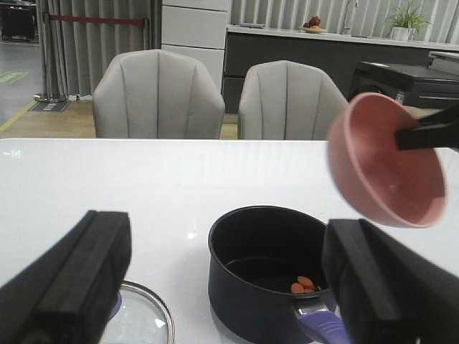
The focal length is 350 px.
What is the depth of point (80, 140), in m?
0.883
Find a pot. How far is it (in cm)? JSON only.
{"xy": [263, 246], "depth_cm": 51.4}
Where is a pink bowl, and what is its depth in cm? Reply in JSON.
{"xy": [392, 185], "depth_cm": 36.5}
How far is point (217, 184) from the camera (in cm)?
73.4
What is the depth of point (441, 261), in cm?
56.0
